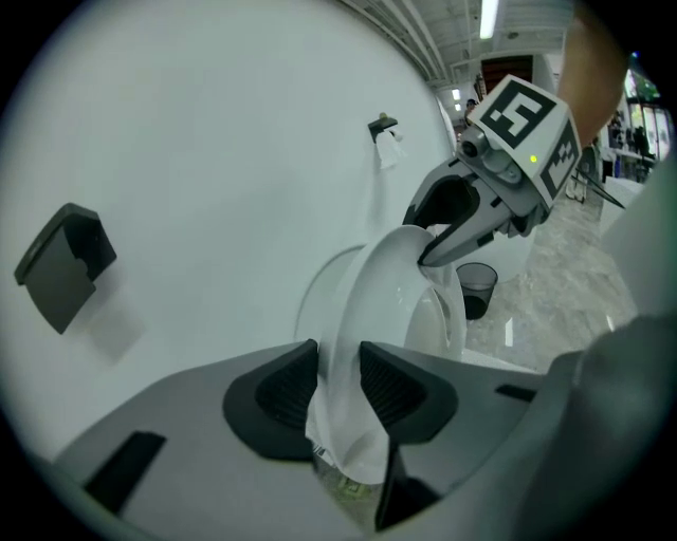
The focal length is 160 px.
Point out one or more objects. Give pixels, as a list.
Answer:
- white ring (349, 339)

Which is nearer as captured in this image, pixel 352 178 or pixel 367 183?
pixel 352 178

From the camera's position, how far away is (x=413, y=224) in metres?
0.17

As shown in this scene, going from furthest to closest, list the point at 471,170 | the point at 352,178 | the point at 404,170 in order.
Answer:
the point at 404,170
the point at 352,178
the point at 471,170

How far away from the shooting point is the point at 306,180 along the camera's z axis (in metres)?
0.42

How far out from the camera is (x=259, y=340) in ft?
1.20

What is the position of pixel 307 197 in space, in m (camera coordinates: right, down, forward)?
(-0.086, -0.206, 0.432)

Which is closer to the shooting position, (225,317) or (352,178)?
(225,317)

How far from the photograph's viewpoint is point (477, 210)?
0.11 metres

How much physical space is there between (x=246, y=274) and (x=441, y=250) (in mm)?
371

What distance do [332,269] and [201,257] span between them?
0.29 meters

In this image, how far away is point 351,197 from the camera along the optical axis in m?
0.56

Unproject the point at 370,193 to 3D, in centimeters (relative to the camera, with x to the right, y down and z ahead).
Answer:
(14.7, -32.5, 64.9)

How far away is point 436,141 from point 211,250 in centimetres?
229.9

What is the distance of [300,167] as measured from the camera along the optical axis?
40.4 cm

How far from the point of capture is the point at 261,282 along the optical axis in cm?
36.6

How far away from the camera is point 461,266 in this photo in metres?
0.82

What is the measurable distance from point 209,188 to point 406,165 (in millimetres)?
1112
